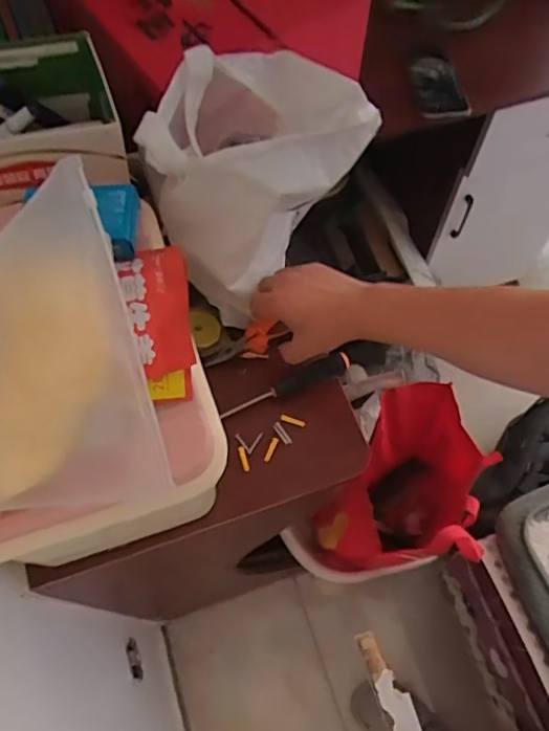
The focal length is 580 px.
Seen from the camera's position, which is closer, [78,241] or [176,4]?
[78,241]

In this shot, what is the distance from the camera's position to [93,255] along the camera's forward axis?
41.8 centimetres

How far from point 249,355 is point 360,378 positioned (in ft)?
1.77

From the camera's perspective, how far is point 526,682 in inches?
37.62

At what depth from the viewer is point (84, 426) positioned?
422mm

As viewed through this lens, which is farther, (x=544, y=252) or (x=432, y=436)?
(x=544, y=252)

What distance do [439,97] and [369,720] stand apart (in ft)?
3.94

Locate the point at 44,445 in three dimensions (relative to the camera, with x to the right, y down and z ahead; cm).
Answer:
(-16.2, 5.6, 41.1)

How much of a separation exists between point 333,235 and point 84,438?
3.197ft

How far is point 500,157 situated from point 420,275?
0.32 metres

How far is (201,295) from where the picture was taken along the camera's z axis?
2.391 feet

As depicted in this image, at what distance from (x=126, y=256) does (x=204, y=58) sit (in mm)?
214

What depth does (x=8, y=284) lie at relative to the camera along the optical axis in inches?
15.94

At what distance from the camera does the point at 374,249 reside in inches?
52.62

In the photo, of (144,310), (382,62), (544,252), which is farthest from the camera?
(544,252)

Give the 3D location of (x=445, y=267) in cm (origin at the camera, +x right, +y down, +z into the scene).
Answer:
(40.0, -22.9, 136.3)

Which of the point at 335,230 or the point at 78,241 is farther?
the point at 335,230

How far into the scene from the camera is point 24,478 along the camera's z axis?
40.8 cm

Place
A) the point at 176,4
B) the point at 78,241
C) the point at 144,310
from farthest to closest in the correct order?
the point at 176,4 → the point at 144,310 → the point at 78,241

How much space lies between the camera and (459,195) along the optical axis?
1149mm

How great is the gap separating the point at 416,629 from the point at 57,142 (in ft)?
4.61

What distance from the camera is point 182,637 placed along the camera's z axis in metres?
1.38

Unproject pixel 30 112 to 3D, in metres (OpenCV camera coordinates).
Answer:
(-0.267, -0.278, 0.641)
